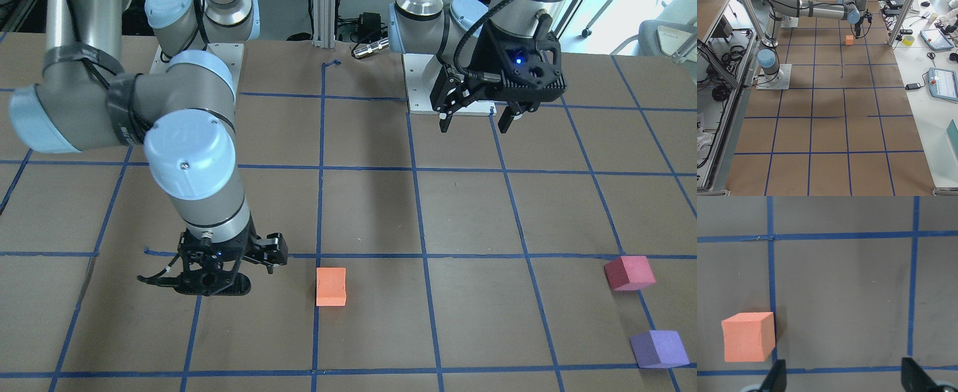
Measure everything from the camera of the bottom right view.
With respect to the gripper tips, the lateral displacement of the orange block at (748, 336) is 5 in to the left.
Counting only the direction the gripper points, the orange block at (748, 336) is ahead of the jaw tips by 4 in.
